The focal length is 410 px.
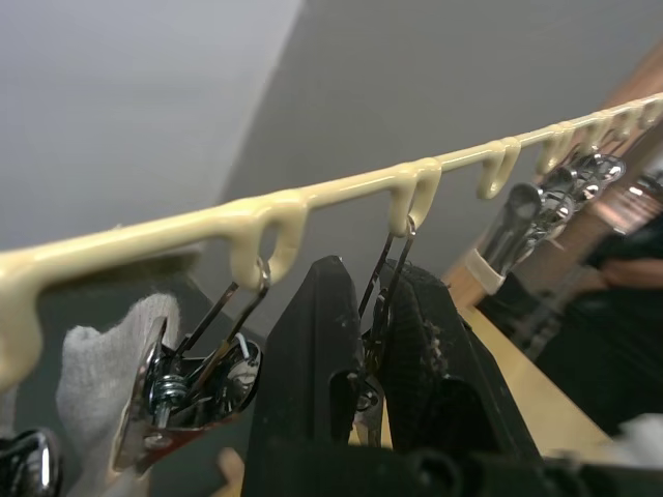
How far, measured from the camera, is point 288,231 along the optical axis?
0.252 ft

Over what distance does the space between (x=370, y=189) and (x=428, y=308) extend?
1.06 inches

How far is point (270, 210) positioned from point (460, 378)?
42mm

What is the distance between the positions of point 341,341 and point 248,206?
0.092ft

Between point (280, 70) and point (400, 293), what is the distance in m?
0.945

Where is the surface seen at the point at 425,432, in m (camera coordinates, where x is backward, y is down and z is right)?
(-0.066, 0.030, 0.015)

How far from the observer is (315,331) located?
6.9 centimetres

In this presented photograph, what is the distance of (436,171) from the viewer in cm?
9.2

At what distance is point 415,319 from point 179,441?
6.6 cm

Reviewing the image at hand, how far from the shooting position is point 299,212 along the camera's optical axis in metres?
0.076

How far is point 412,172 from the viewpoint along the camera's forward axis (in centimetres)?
8.9

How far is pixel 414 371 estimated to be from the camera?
0.069 meters

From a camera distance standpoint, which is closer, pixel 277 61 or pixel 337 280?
pixel 337 280

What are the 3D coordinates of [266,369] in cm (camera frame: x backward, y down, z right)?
(-6.8, 2.0, -1.1)

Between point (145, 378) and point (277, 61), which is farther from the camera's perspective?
point (277, 61)

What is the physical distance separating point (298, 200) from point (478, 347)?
0.041 metres

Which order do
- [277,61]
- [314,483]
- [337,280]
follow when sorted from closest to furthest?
[314,483] → [337,280] → [277,61]

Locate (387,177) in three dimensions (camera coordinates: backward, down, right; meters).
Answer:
(-0.086, -0.015, 0.012)

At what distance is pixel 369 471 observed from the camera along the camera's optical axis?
1.92 inches

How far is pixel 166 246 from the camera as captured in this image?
6.6 cm

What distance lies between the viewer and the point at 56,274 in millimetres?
63

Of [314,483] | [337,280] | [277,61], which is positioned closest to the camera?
[314,483]

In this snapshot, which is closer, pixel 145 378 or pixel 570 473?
pixel 570 473
